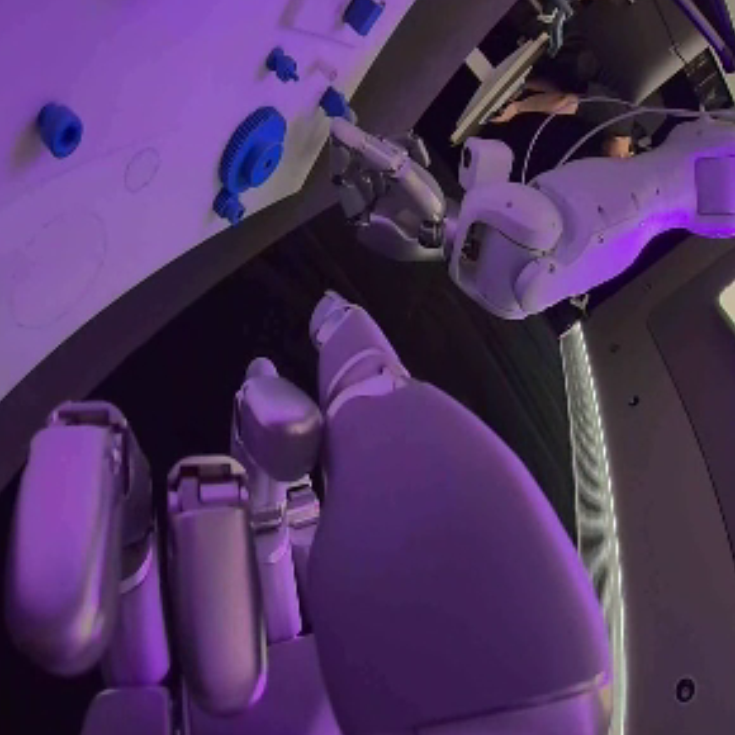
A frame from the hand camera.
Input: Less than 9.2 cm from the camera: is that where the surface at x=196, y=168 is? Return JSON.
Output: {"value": false}
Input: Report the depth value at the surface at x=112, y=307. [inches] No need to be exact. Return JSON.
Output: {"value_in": 9}
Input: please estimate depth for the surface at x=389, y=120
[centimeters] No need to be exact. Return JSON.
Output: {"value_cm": 51}
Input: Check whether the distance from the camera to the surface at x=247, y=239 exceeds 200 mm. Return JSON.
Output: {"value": true}
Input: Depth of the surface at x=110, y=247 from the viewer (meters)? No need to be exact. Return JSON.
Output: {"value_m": 0.17}
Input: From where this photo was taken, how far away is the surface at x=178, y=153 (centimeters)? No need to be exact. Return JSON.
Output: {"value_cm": 18}
